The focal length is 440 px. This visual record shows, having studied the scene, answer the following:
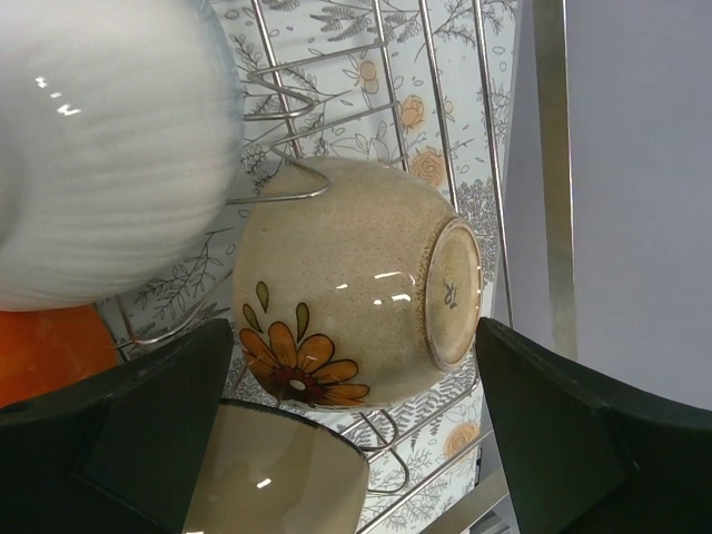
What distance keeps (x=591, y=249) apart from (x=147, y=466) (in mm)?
324

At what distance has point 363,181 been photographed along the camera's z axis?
0.520 ft

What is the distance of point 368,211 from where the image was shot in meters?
0.151

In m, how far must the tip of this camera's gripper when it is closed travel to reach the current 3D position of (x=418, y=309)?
0.023

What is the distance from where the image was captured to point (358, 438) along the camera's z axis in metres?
0.315

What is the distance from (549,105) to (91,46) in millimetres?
161

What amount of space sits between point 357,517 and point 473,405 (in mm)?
235

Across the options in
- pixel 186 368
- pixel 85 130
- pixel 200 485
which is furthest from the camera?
pixel 200 485

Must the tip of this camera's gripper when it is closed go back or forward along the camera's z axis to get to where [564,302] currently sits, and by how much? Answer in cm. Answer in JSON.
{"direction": "forward", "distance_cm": 6.4}

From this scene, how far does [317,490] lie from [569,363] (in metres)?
0.093

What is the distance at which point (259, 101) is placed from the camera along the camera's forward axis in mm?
220

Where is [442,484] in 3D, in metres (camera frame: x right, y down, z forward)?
(0.075, 0.187, 0.382)

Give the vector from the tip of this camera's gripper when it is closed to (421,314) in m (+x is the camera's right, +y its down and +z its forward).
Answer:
(0.024, -0.005, 0.001)

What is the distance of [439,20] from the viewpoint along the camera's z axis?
0.857 ft

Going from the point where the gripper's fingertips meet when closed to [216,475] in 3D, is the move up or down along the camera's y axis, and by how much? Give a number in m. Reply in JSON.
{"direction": "down", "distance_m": 0.044}

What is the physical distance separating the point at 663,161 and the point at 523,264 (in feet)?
0.407

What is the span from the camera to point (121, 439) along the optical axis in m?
0.080

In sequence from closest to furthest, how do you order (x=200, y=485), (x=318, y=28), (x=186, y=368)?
(x=186, y=368) < (x=200, y=485) < (x=318, y=28)

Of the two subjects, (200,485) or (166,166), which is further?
(200,485)

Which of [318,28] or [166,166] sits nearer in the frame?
[166,166]

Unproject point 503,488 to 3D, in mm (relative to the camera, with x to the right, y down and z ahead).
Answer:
(76, 113, 225)

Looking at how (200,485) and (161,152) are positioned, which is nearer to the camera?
(161,152)

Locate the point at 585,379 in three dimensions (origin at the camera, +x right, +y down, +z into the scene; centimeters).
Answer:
(4.8, 2.2, 9.0)

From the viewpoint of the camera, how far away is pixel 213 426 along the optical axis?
12.9 centimetres

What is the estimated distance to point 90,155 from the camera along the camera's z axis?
0.089m

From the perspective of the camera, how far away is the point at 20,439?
5.6cm

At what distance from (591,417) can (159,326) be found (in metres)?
0.205
